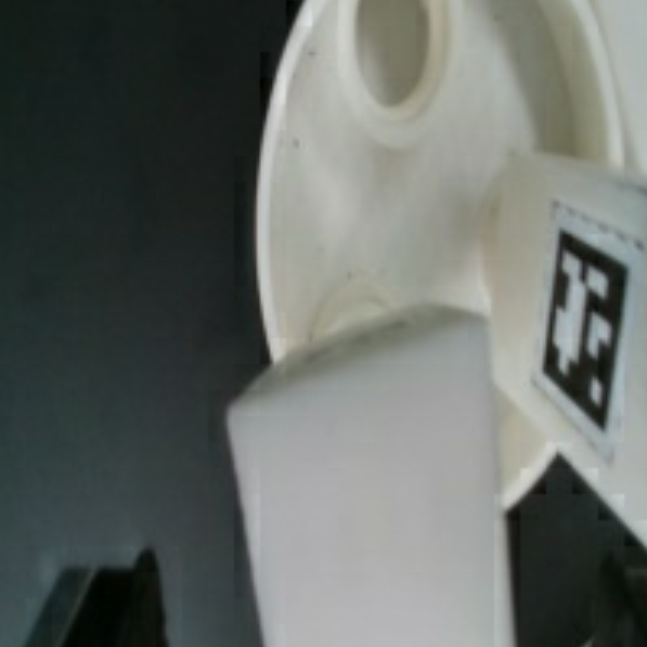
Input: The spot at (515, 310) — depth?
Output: roughly 13.5 centimeters
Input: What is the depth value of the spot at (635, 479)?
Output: roughly 9.9 centimeters
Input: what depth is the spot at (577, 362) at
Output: roughly 11.4 centimeters
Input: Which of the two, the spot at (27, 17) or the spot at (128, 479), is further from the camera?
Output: the spot at (128, 479)
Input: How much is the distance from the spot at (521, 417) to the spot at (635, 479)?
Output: roughly 6.1 centimeters
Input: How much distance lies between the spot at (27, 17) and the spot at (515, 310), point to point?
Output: roughly 14.8 centimeters
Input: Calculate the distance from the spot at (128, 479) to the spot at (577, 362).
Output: roughly 14.4 centimeters
